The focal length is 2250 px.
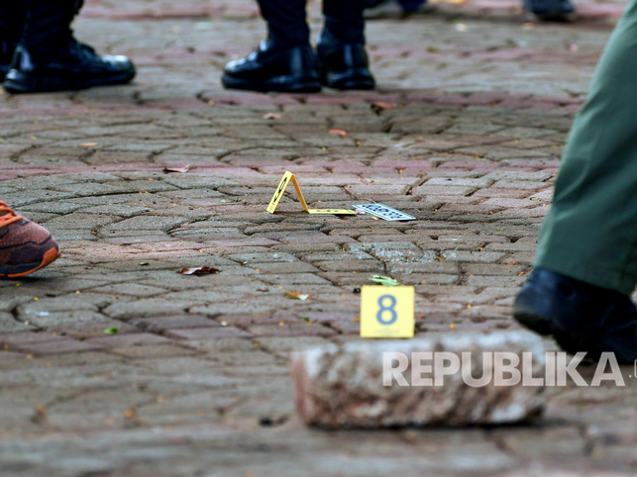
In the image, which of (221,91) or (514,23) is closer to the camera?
(221,91)

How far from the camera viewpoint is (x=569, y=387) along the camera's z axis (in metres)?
4.53

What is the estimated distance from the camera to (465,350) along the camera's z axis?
399 centimetres

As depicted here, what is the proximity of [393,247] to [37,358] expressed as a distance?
6.57 feet

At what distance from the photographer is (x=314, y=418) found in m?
4.00

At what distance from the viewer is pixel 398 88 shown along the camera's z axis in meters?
12.0

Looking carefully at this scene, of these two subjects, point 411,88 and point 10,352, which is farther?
point 411,88

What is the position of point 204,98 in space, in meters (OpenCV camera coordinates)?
(-0.58, -0.71, 11.44)

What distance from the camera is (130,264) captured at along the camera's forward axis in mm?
6372

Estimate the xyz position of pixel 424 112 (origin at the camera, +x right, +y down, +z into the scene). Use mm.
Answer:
(509, -606, 10819)

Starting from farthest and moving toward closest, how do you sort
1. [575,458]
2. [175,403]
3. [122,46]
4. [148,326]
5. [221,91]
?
[122,46]
[221,91]
[148,326]
[175,403]
[575,458]

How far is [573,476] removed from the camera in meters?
3.45

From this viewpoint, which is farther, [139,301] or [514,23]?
[514,23]

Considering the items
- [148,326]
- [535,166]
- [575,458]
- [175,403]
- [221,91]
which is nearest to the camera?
[575,458]

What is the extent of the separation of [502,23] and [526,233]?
10.0 metres

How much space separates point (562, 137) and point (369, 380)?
613 cm

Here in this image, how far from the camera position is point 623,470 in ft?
11.6

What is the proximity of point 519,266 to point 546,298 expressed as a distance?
1840 mm

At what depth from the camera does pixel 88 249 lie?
22.0 feet

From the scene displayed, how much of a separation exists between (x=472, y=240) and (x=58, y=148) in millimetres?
2935

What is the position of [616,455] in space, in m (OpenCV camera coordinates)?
(0.49, 0.36, 3.69)

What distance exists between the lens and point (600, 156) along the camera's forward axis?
446 cm

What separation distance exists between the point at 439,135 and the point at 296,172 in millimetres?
1459
